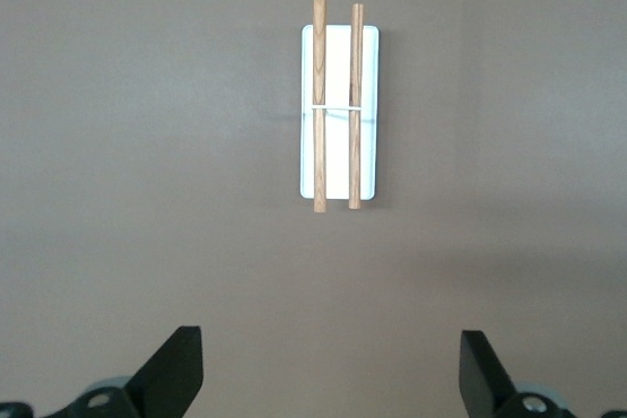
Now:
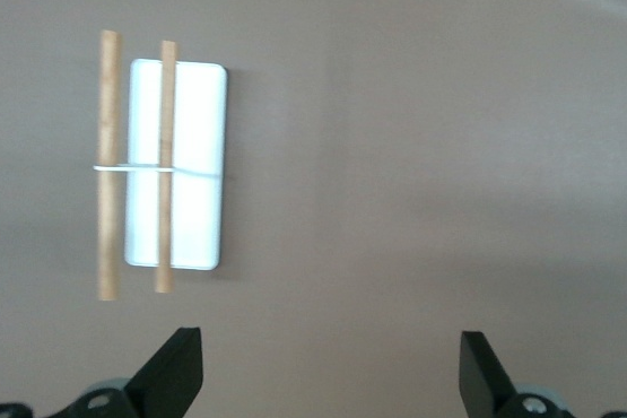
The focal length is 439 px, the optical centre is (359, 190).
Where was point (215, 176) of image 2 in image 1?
[372, 121]
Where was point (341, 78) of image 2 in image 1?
[475, 35]
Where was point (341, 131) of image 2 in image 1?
[476, 80]
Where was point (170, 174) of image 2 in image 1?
[358, 112]
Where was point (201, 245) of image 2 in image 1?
[362, 179]
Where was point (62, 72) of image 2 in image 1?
[244, 41]
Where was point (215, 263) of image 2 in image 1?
[372, 194]
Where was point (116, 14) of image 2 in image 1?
out of view
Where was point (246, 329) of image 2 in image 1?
[398, 249]
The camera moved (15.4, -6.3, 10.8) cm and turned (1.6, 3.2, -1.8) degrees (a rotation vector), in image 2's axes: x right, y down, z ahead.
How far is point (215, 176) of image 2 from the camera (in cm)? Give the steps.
Match in image 1: (372, 121)
Lens distortion: small
Without the rotation = (372, 121) rotated by (-1.6, -3.2, 1.8) degrees = (349, 134)
Parallax in x = 349 − 215 = 134 px
Pixels from centre = 349 − 359 = -10 px
Depth = (focal length × move right − pixels from centre × move ahead) / parallax = (439 × 15.4 − (-10) × 10.8) / 134 = (6760.6 − (-108)) / 134 = 6868.6 / 134 = 51.3 cm
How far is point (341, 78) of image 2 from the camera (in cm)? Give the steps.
Match in image 1: (475, 35)
Lens distortion: small
Without the rotation = (475, 35) rotated by (-1.6, -3.2, 1.8) degrees = (453, 54)
Parallax in x = 453 − 341 = 112 px
Pixels from centre = 453 − 359 = 94 px
Depth = (focal length × move right − pixels from centre × move ahead) / parallax = (439 × 15.4 − 94 × 10.8) / 112 = (6760.6 − 1015.2) / 112 = 5745.4 / 112 = 51.3 cm
